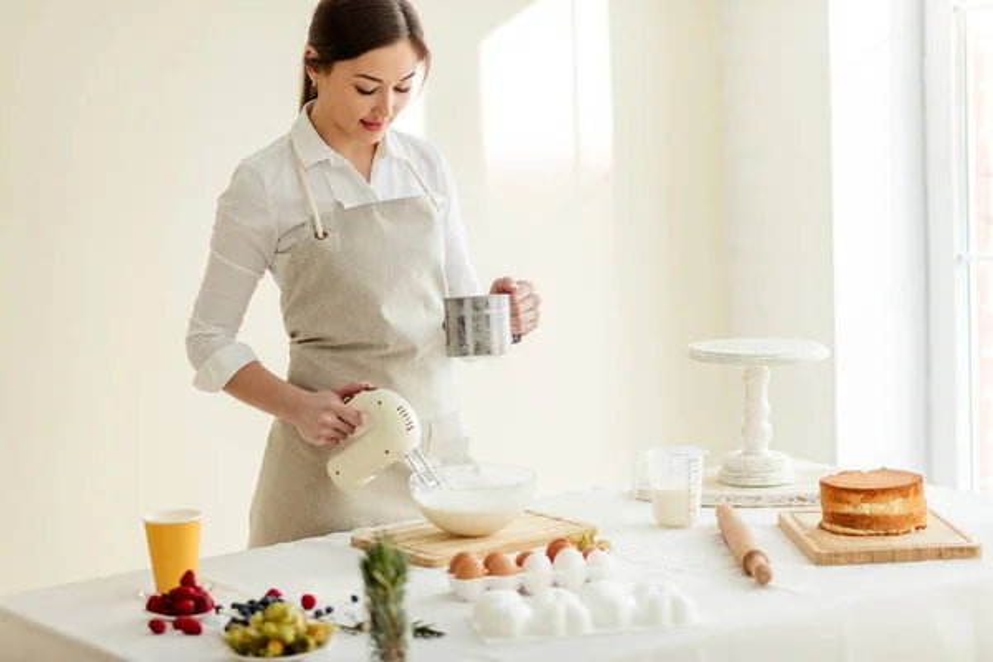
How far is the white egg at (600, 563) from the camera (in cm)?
304.4
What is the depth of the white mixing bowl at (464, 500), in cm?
331.9
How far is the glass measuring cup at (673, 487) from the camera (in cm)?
346.5
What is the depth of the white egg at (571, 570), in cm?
301.1
